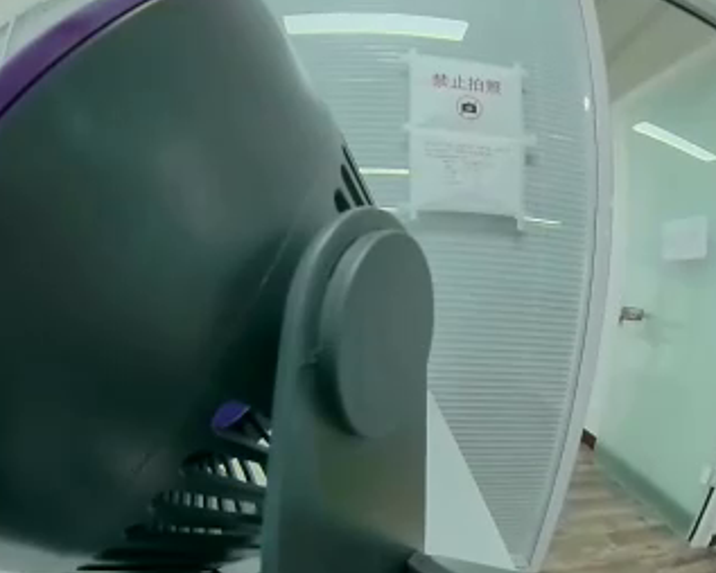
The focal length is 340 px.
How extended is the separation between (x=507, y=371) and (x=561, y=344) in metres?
0.195

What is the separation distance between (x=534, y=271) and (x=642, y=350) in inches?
57.77

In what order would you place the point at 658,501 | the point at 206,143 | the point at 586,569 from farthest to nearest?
the point at 658,501 > the point at 586,569 > the point at 206,143

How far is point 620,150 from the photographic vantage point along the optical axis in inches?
79.63

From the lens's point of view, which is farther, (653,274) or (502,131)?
(653,274)

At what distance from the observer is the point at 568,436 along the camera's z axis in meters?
0.939

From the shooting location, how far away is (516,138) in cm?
95.2

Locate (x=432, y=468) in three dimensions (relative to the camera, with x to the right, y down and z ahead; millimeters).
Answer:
(126, 291, 495)

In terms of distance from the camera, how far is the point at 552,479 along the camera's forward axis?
96.4cm

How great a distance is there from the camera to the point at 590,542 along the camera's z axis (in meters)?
1.111

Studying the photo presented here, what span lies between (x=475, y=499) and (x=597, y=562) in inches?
53.48

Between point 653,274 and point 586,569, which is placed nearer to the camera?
point 586,569

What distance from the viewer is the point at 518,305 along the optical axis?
0.962m

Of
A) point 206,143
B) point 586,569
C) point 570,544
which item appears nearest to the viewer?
point 206,143

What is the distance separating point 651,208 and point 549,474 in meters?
1.737

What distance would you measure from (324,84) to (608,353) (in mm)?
2301

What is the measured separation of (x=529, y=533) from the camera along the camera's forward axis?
38.12 inches

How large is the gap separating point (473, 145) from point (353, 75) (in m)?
0.391

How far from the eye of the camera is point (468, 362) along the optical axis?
0.966m

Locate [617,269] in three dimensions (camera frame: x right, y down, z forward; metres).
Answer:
(1.698, -0.206, 2.012)

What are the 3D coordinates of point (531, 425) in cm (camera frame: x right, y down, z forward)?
(56.8, 41.8, 96.4)

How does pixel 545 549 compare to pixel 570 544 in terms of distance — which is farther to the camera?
pixel 570 544

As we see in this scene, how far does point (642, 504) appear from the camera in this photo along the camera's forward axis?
53.80 inches
